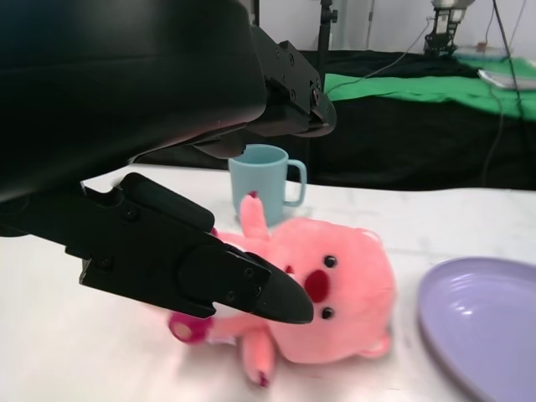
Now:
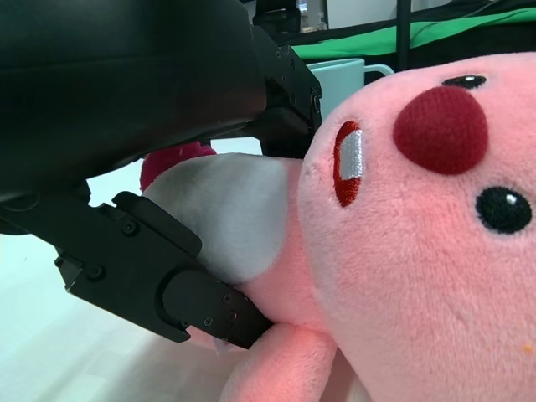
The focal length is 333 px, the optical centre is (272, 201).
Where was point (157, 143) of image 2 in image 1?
on the gripper
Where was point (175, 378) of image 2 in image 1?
[193, 350]
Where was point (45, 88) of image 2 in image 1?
on the gripper
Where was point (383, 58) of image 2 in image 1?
hidden
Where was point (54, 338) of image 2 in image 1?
[120, 334]
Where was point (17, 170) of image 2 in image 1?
on the gripper
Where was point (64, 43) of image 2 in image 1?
on the gripper
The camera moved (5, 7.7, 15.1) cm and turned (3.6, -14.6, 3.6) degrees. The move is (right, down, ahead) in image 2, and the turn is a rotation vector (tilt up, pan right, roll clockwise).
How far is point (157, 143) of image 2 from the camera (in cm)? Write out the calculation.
Match in image 1: it moves with the camera, so can't triangulate
Depth ≈ 7.2 cm
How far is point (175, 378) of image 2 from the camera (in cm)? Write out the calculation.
Match in image 1: (193, 350)
Lens distortion: small
Corrected for the turn = (193, 350) rotated by (-3.6, 14.6, -3.6) degrees = (288, 374)
Shift in x = 288 - 175 = 113 px
Pixels from centre = 288 - 272 = 16 px
Depth = (focal length × move right - pixels from centre × move ahead) / shift = (333 × 5 - 16 × 15.1) / 113 = (1665 - 241.6) / 113 = 1423.4 / 113 = 12.6 cm
